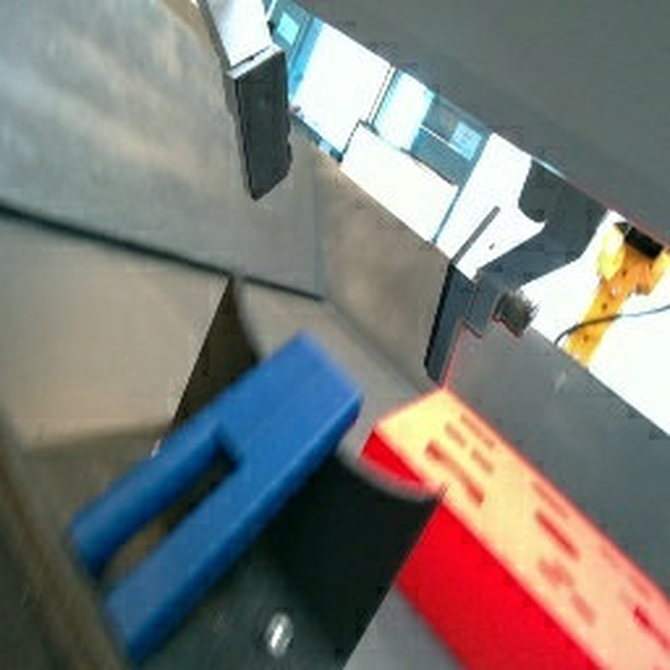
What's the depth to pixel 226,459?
146mm
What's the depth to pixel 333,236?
657mm
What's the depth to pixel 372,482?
159mm
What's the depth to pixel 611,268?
534mm
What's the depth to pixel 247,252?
482mm
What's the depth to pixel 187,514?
168mm
